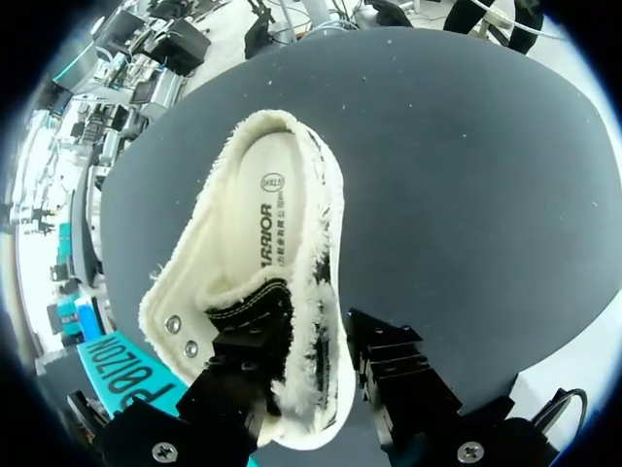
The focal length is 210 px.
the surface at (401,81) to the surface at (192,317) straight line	22 cm
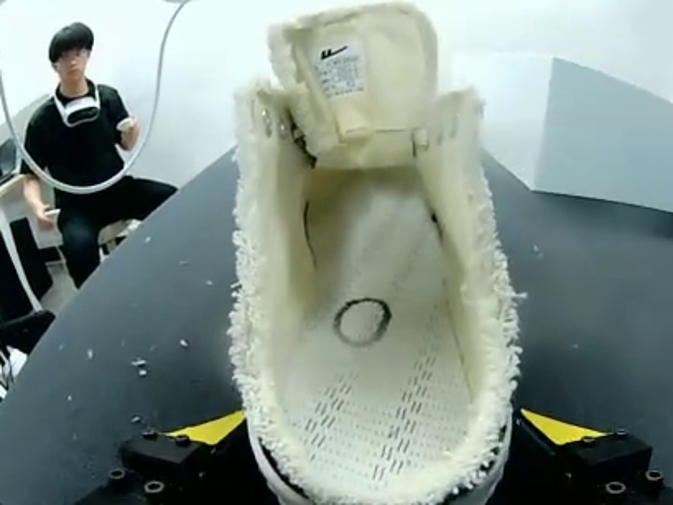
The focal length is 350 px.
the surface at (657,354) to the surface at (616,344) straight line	3 cm
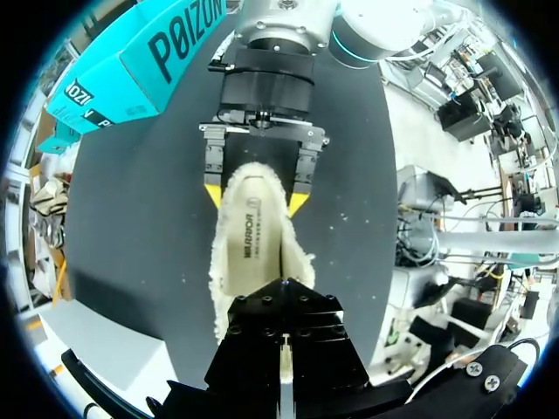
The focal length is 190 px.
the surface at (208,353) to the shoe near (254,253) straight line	19 cm
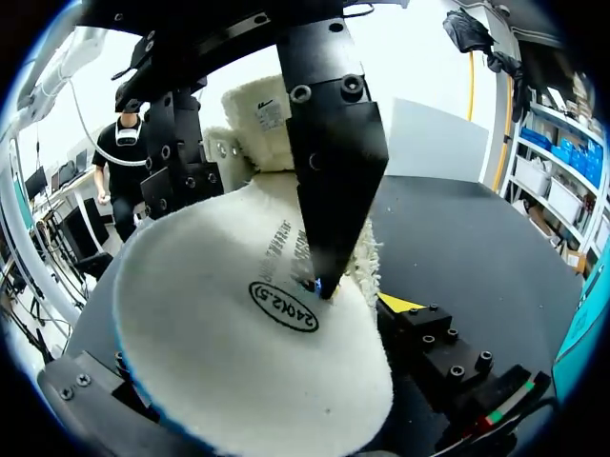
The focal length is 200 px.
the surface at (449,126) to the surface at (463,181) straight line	14 cm
